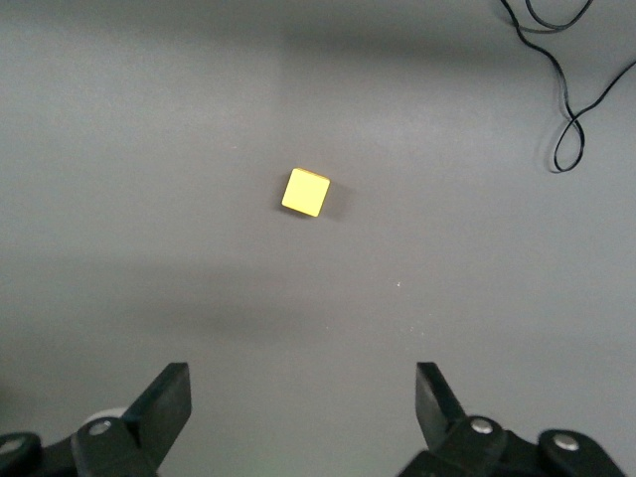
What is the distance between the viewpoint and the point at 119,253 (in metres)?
0.57

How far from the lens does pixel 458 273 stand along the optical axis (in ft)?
1.86

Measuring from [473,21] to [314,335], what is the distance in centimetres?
49.3

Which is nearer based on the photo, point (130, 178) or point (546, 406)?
point (130, 178)

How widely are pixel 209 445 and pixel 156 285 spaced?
0.926 feet

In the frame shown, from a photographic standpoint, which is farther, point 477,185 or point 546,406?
point 546,406

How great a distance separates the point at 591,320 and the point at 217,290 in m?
0.57

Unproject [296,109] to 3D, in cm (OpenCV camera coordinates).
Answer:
(-3.3, -17.9, 52.9)

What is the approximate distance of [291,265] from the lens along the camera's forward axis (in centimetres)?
57.1

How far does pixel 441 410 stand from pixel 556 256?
1.788ft

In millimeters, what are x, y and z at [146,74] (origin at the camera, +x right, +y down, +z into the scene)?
(-239, -228, 524)

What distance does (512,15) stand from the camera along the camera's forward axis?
1.646 ft

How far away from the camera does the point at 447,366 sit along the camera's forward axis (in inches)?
23.48

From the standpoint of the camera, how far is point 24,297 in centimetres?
58.7

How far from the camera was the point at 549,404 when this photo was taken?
60.6 cm

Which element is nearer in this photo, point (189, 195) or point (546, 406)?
point (189, 195)

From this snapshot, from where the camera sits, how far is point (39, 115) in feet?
1.76

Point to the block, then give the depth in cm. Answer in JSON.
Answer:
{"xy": [306, 191], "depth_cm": 49.9}
